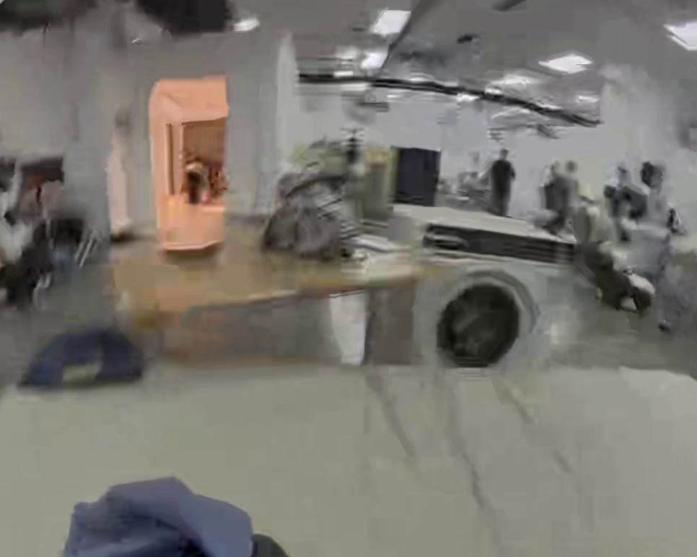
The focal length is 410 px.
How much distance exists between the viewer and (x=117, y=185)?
5.526 metres

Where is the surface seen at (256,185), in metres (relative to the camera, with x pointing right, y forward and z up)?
(-1.333, 6.167, 1.454)

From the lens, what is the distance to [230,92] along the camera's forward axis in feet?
18.924

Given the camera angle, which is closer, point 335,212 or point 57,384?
point 57,384

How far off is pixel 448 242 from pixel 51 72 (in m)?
6.162

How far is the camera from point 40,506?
42.0 cm

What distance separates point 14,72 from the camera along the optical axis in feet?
12.507

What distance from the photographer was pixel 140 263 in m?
1.271

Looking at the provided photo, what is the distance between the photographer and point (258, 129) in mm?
5948

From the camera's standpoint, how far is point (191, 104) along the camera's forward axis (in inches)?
226.56

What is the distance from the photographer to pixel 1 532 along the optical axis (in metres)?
0.352

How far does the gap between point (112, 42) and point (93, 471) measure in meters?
6.564

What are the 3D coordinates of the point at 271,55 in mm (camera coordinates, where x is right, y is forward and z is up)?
(-926, 5675, 3385)

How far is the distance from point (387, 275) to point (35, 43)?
6161 millimetres

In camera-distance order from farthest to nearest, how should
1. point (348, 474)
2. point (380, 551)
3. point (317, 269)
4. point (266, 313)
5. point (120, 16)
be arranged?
1. point (120, 16)
2. point (317, 269)
3. point (266, 313)
4. point (348, 474)
5. point (380, 551)

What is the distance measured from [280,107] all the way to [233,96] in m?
0.709

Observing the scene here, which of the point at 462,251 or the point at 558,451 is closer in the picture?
the point at 558,451

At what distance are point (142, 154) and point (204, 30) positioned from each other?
217.7 cm

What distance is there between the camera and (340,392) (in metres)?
0.889

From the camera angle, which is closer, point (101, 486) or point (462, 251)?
point (101, 486)

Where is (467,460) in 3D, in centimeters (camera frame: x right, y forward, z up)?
(23.2, 69.4, -31.2)

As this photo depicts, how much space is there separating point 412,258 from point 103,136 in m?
5.414

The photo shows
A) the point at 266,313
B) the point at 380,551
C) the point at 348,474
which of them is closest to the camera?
the point at 380,551
